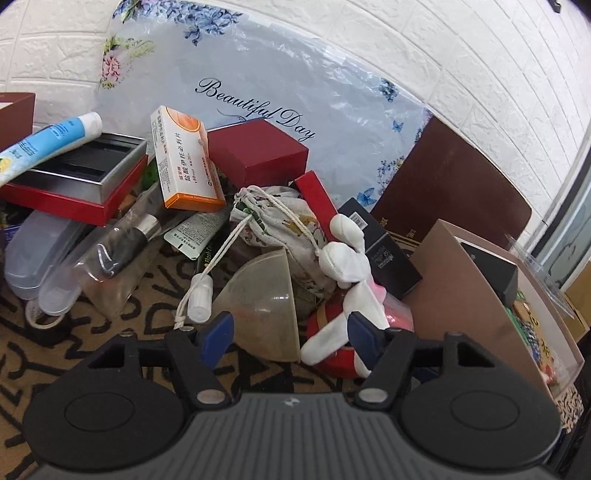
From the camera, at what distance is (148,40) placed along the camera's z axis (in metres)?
0.23

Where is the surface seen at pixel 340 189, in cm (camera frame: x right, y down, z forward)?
(7.6, -9.4, 41.6)

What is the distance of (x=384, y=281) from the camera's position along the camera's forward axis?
0.30m

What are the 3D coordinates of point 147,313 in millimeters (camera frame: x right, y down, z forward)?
(-114, 50, 194)

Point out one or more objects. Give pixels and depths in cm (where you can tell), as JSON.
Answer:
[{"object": "drawstring pouch", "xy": [281, 221], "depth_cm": 20.5}, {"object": "black carton", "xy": [383, 247], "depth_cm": 28.0}, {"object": "red box", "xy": [259, 154], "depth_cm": 22.8}, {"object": "letter-print cloth", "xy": [111, 333]}, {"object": "white glove", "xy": [346, 266], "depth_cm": 18.2}, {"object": "orange-white medicine box", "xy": [184, 163], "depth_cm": 23.4}]

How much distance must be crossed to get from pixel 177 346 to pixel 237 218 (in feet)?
0.44

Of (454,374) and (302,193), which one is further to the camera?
(302,193)

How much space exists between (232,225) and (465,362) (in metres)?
0.18

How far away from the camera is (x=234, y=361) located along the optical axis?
195 millimetres

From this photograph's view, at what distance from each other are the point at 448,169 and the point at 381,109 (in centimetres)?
18.2

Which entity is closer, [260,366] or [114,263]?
[114,263]

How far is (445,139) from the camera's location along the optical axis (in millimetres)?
384

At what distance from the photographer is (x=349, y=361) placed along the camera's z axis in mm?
201

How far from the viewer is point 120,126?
296mm

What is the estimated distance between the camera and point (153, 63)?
25.4cm

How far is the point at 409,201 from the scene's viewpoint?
0.45 m

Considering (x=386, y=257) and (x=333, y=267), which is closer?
(x=333, y=267)

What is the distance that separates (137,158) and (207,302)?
0.15m
